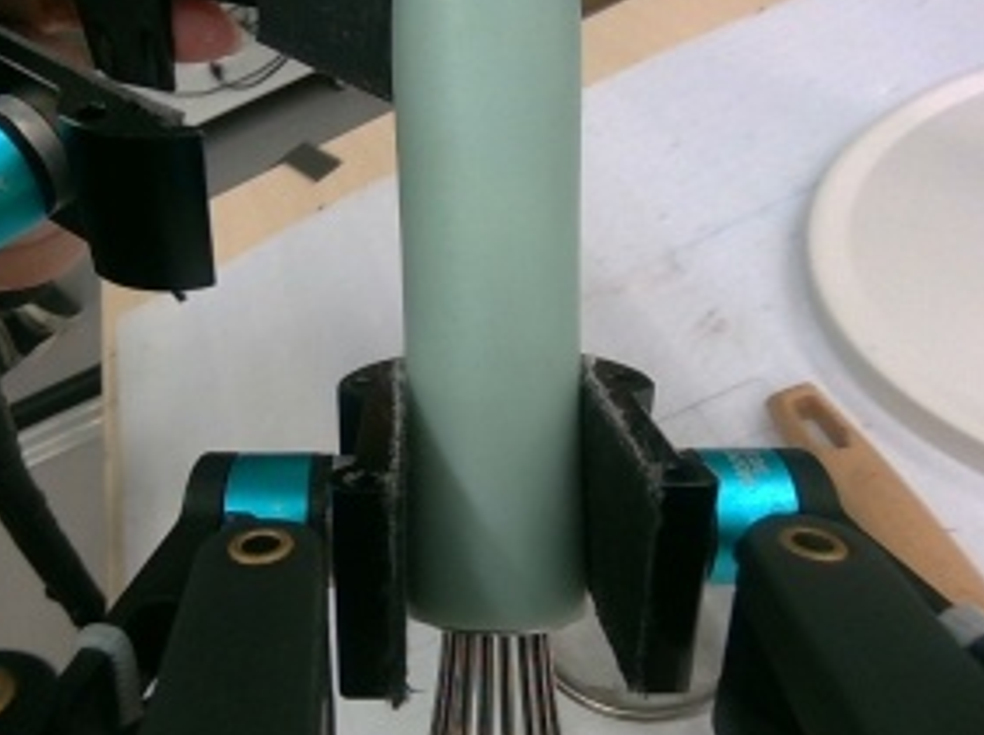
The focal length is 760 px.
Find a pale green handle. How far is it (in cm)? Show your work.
Pixel: (484, 26)
Opposite edges: (409, 303), (577, 302)
Span in pixels = sqrt((577 - 409)^2 + (303 - 302)^2) = 168 px
Actual span ≈ 1.9 cm
Distance from the camera = focal length * actual span / span in pixels = 760 * 1.9 / 168 = 8.6 cm
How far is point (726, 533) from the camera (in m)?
0.07
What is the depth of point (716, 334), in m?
0.27
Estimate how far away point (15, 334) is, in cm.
157.8
